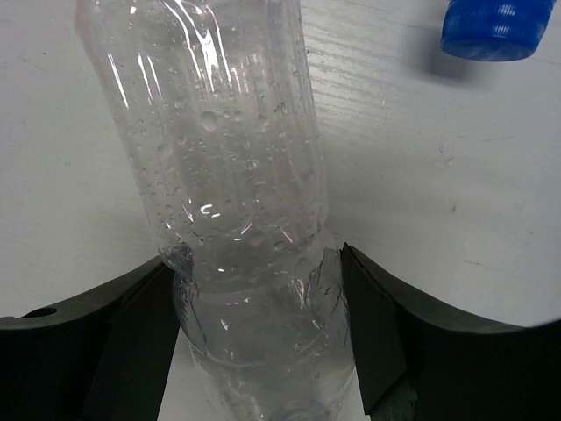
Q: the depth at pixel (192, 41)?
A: 13 centimeters
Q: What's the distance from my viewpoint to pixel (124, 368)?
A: 9 centimeters
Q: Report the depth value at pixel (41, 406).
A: 6 centimeters
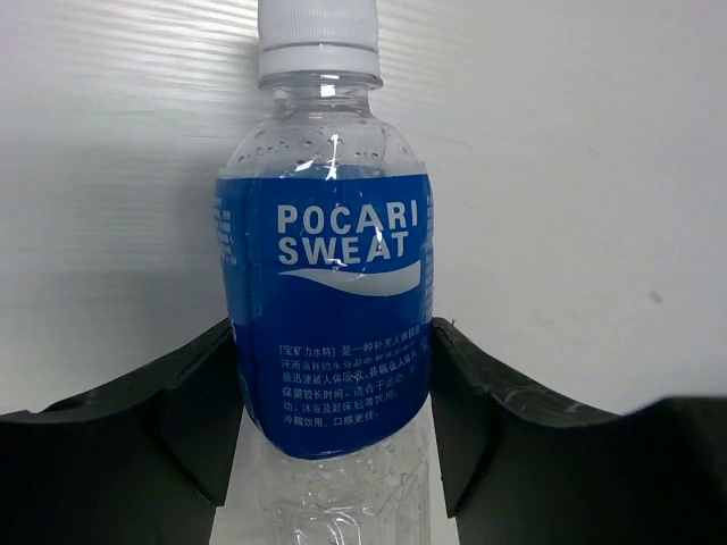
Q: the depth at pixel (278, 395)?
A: 11 centimeters
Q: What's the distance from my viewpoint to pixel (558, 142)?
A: 19 centimeters
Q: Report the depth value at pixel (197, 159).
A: 15 centimeters
